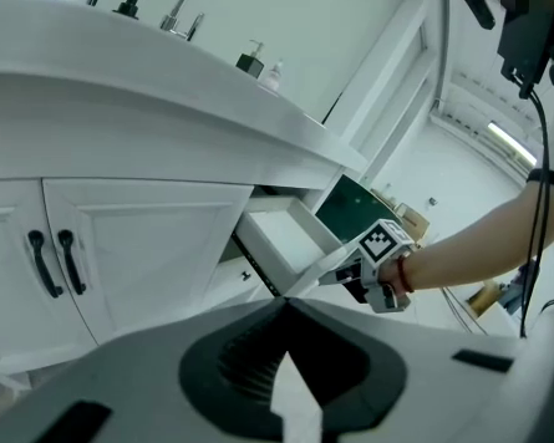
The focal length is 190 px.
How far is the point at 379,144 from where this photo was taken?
1.912 metres

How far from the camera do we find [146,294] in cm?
30.9

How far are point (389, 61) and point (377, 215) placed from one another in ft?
3.884

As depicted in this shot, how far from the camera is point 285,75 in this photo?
2.781 feet

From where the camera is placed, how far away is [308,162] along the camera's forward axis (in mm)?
382

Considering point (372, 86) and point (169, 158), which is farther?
point (372, 86)

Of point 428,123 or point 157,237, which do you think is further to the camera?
point 428,123

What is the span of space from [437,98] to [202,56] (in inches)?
151.95

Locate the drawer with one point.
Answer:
(284, 243)

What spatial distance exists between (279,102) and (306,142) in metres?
0.094

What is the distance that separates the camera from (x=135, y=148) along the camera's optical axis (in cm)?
15.7

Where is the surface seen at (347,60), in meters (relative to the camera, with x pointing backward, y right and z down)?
(-0.988, 0.484, -1.124)

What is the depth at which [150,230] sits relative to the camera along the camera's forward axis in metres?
0.236

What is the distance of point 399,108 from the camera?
1.675m

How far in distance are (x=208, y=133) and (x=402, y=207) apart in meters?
2.868

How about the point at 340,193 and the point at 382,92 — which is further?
the point at 382,92

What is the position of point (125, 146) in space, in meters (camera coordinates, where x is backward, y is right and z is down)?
(-0.148, -0.149, -0.070)

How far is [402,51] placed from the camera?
3.140ft
